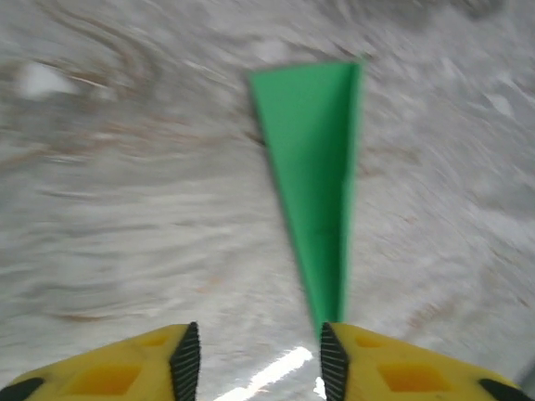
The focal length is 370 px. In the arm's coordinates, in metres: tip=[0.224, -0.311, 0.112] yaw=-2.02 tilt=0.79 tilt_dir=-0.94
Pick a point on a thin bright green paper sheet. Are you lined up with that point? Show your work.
Thin bright green paper sheet: pixel (309, 108)
Spot straight below the gripper: (175, 318)
Gap right in the picture ≈ 0.079 m
Gap up in the picture ≈ 0.129 m
Picture right, in the arm's axes = (cos(yaw), sin(yaw)) = (cos(-2.02), sin(-2.02)) = (-0.434, -0.901)
Picture up, in the arm's axes = (-sin(yaw), cos(yaw)) = (0.901, -0.434)
Move = gap right × picture right + gap up × picture up = 0.079 × (-0.434, -0.901) + 0.129 × (0.901, -0.434) = (0.082, -0.127) m
New position = tip + move = (0.224, -0.311) + (0.082, -0.127) = (0.306, -0.438) m
Distance to move = √(0.082² + (-0.127)²) = 0.151 m
Lined up (within 0.02 m)? 0.151 ≥ 0.02, so no
